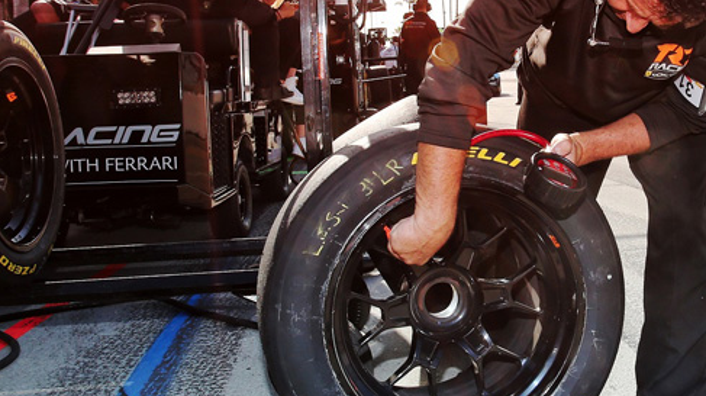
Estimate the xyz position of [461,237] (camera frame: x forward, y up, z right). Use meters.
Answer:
(2.21, -0.11, 0.31)

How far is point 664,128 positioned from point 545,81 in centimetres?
47

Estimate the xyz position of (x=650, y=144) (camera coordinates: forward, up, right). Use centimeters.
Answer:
(220, 15, 85)

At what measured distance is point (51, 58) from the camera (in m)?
4.01

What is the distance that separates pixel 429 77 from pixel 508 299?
0.67 metres

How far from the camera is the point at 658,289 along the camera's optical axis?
2.32 meters

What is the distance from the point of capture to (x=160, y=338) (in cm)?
352

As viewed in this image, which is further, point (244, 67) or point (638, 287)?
point (244, 67)

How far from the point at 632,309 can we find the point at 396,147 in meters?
2.15

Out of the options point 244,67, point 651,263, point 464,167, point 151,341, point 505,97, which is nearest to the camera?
point 464,167

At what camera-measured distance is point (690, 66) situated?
2.12 m

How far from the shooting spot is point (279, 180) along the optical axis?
258 inches

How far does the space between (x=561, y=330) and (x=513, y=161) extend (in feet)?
1.58

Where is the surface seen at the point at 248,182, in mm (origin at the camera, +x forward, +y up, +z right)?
(5147, 108, -667)

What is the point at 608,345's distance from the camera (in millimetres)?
2033

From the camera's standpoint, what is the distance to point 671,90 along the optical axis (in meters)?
2.21

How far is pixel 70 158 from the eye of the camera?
4090 mm

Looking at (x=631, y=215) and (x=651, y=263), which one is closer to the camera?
(x=651, y=263)

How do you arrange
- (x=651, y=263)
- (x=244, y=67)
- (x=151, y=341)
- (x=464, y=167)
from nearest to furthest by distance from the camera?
(x=464, y=167)
(x=651, y=263)
(x=151, y=341)
(x=244, y=67)

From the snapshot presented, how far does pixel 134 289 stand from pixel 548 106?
4.96ft

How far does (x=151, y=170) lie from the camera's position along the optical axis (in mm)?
4096

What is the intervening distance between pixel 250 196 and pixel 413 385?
2.74m

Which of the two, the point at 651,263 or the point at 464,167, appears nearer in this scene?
the point at 464,167
